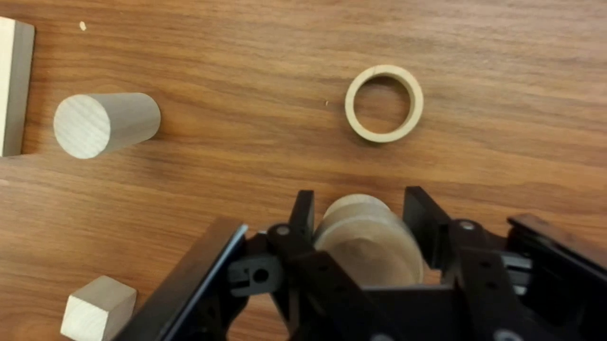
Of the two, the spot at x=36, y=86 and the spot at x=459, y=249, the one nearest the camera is the spot at x=459, y=249.
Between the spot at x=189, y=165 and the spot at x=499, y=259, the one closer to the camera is the spot at x=499, y=259.
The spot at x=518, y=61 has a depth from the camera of 0.201m.
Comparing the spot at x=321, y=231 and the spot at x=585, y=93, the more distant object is the spot at x=585, y=93.
